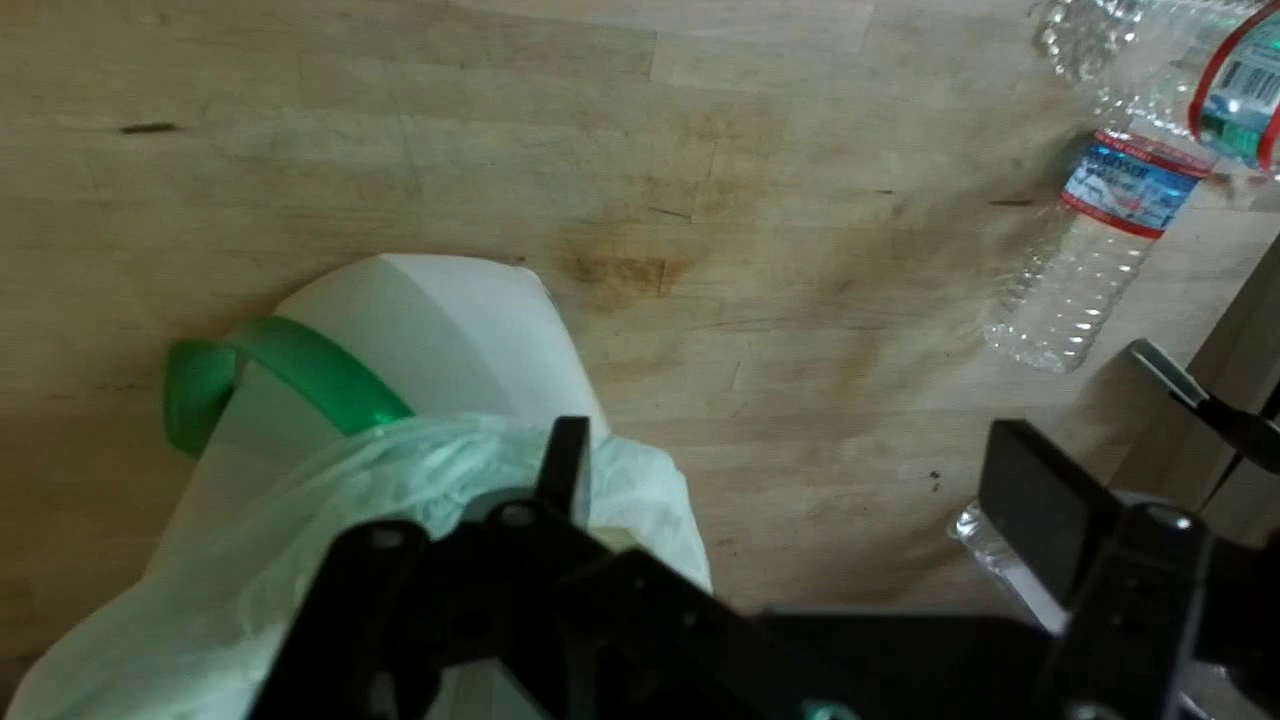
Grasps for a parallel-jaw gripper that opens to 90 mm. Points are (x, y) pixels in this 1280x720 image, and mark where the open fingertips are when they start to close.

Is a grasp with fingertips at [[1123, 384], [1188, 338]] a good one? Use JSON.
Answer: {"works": true}

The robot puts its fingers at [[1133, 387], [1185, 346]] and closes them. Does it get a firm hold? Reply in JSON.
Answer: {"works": true}

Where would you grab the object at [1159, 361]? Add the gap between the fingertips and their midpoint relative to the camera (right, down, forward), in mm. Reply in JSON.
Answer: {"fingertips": [[1136, 385], [1183, 350]], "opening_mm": 39, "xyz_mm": [383, 4, 547]}

